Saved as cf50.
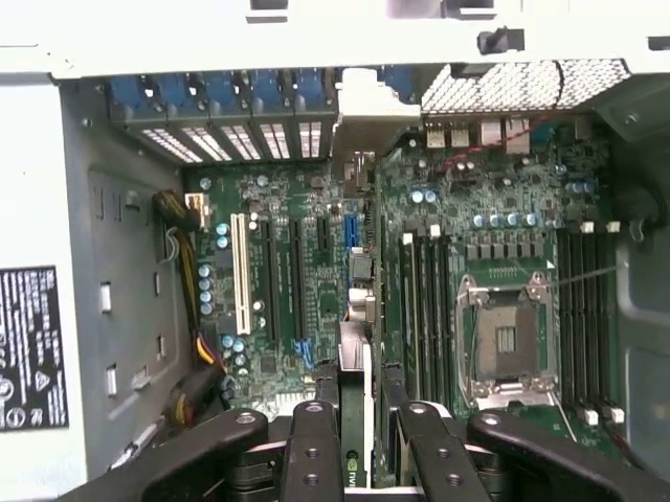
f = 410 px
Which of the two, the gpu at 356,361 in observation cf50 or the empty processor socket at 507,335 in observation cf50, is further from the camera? the empty processor socket
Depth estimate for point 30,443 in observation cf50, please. Around 6.3in.
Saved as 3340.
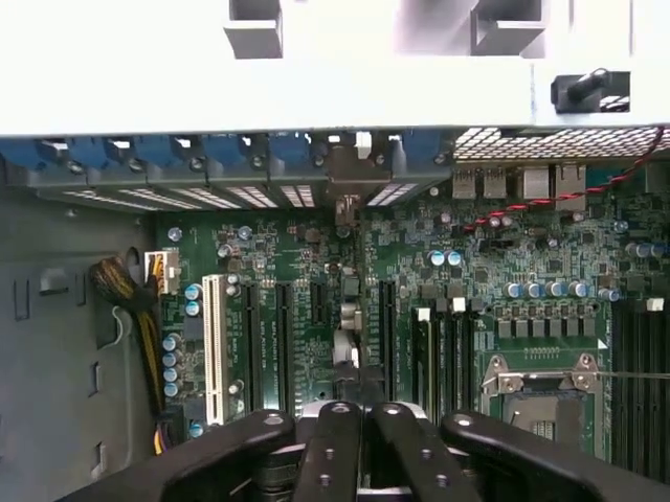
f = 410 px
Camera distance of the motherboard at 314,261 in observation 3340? Estimated at 9.7in.
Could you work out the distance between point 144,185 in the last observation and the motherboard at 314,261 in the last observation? About 4.8in, straight-line.
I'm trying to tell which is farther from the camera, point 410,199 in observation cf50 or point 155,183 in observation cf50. That's point 410,199 in observation cf50.
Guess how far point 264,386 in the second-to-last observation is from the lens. Close to 12.1in.
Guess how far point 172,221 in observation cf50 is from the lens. Approximately 9.4in.
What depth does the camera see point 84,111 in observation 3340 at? 3.8in, roughly.
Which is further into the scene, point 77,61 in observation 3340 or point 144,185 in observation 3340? Point 144,185 in observation 3340 is further away.
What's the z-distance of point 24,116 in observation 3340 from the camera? Maybe 3.7in.
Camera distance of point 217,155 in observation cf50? Roughly 10.8in.
